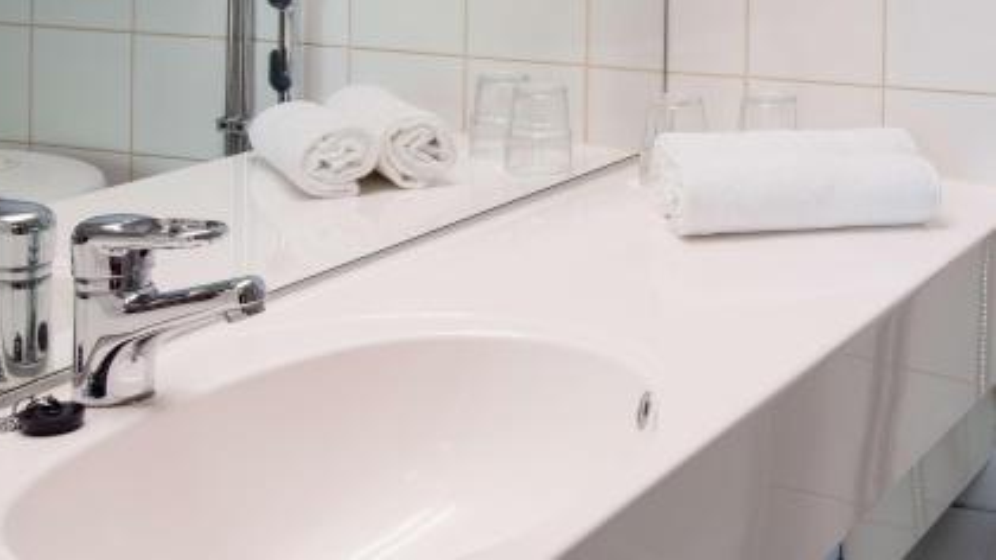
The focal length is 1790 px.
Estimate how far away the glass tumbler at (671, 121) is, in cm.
211.1
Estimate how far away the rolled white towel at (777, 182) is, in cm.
182.3
